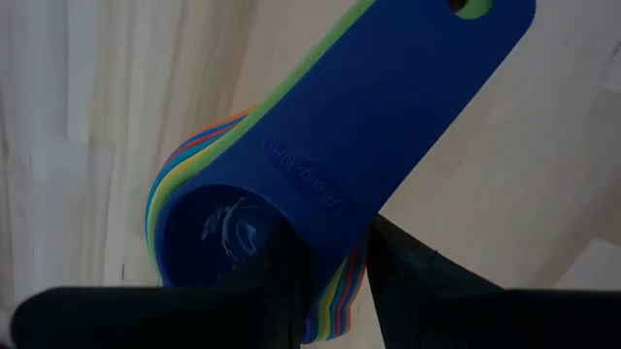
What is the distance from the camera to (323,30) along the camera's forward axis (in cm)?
19.4

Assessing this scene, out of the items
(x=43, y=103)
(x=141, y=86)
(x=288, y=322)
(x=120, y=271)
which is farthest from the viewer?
(x=120, y=271)

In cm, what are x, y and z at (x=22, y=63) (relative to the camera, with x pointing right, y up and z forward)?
(-23.8, 9.4, 25.6)

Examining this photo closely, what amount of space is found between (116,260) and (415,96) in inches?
12.95

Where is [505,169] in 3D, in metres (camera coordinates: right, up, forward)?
(0.121, 0.006, 0.196)

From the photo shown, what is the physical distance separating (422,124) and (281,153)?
36 mm

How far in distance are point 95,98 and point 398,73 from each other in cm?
26.4

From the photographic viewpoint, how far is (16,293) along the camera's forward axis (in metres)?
0.360

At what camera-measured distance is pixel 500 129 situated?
0.620 ft

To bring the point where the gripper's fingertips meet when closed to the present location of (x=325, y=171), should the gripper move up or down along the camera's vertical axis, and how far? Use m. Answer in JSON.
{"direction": "up", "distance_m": 0.021}

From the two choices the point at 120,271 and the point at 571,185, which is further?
the point at 120,271

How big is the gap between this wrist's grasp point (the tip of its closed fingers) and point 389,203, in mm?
119

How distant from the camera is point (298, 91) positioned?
0.263 feet

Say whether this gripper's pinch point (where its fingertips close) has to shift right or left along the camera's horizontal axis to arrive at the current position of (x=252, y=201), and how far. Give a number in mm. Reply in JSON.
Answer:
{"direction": "left", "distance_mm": 30}

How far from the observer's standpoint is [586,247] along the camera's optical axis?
0.199 meters

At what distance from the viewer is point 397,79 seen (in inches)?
2.99

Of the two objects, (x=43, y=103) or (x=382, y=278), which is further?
(x=43, y=103)

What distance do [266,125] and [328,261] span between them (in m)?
0.040

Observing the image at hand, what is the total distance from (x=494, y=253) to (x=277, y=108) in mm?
201

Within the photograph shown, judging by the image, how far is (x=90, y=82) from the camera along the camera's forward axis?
24.6 centimetres

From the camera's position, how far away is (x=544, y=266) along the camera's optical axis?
0.209 m

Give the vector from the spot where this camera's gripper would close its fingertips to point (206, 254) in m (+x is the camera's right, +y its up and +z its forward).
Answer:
(-0.048, -0.008, 0.003)

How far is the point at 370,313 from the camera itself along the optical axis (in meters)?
0.254

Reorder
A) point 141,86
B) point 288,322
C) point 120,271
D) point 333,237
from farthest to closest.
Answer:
point 120,271, point 141,86, point 333,237, point 288,322

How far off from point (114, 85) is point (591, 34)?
12.25 inches

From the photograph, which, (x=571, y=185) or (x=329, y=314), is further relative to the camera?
(x=571, y=185)

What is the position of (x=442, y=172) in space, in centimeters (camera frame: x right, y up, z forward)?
(8.5, 0.4, 20.5)
